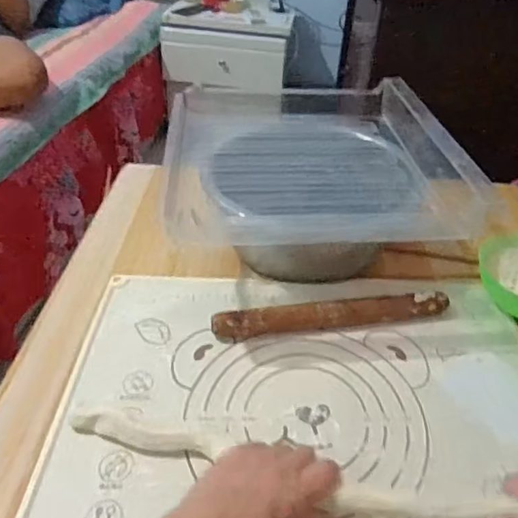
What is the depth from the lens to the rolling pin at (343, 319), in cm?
63.2
